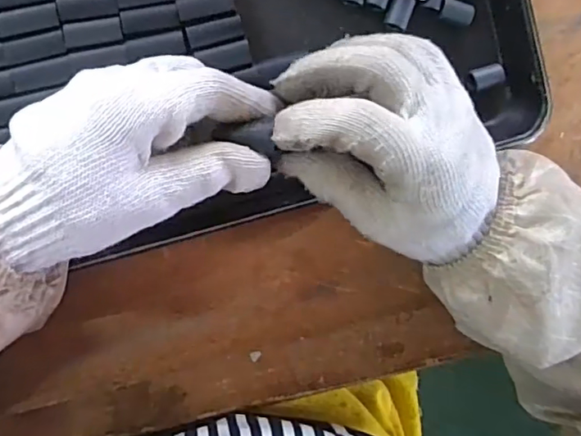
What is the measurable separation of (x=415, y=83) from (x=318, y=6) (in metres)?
0.11

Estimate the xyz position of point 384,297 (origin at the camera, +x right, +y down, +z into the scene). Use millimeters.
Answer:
(60, 48, 355)

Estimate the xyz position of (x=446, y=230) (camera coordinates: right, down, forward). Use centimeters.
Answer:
(7.3, 0.4, 25.6)

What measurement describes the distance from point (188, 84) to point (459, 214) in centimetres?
13.6

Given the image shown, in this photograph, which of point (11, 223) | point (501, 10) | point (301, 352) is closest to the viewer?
point (11, 223)

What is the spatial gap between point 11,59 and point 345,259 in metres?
0.22

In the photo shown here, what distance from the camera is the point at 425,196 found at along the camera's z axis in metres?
0.24

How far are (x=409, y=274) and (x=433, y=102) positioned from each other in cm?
13.6

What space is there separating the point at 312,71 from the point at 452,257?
0.380ft

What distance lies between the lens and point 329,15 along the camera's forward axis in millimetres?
311

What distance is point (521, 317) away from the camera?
28.2cm

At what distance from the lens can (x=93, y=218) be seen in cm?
22.0

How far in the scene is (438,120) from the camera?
24.2cm

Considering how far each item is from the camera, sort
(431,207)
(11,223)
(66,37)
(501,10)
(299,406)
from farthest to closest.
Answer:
(299,406) > (501,10) > (66,37) > (431,207) > (11,223)

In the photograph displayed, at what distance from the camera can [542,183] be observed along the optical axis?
284 millimetres

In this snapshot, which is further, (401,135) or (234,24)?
(234,24)

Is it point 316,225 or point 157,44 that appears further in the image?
point 316,225

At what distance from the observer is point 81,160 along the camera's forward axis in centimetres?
21.1

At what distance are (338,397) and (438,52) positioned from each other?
11.40 inches

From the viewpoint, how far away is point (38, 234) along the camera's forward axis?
216mm

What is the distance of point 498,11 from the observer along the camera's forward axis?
12.60 inches

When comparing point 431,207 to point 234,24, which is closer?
point 431,207

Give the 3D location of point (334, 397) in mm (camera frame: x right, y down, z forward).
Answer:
(34, 135, 447)
